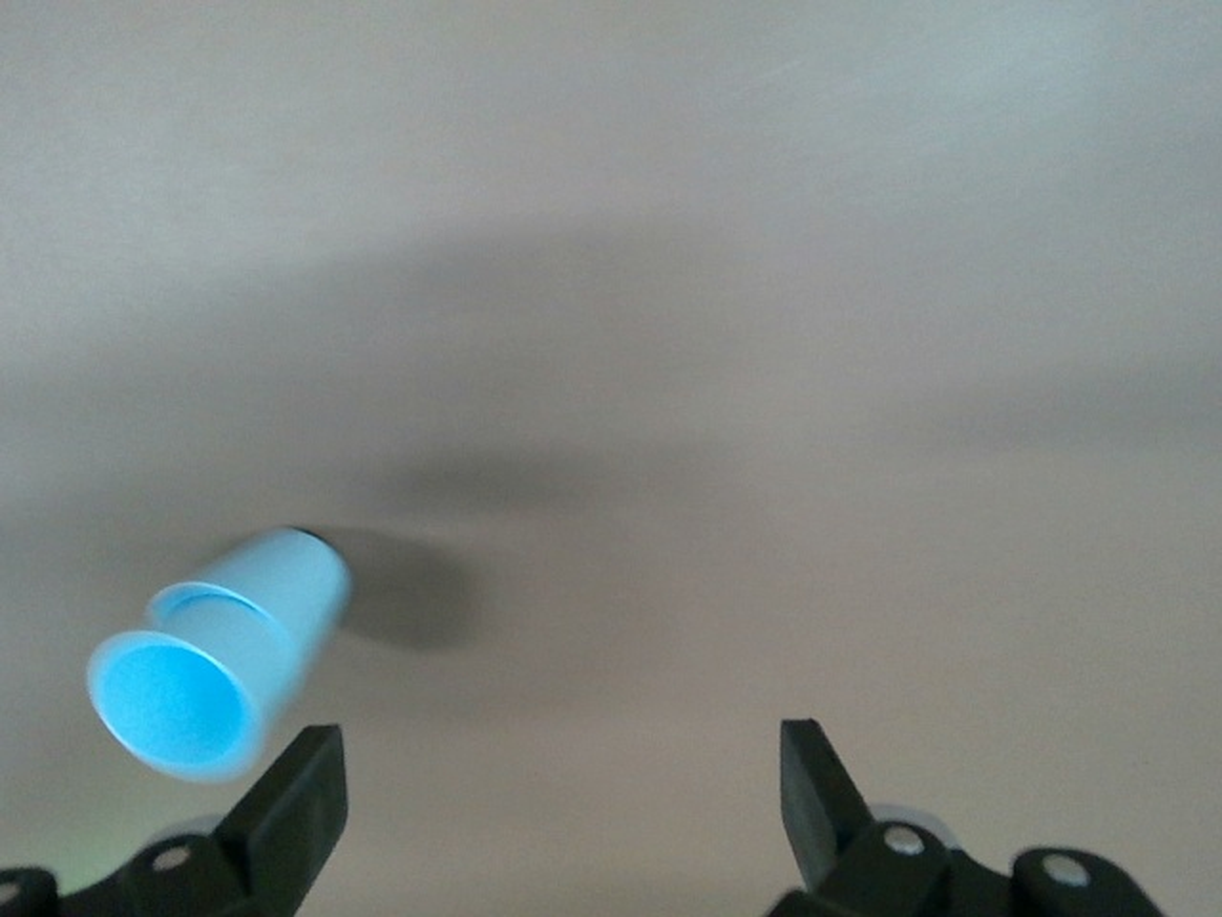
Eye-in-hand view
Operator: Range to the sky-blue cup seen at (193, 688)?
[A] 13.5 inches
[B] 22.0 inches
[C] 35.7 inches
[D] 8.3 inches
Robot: [A] 13.5 inches
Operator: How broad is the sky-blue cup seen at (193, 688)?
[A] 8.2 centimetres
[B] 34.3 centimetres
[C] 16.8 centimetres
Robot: [A] 8.2 centimetres
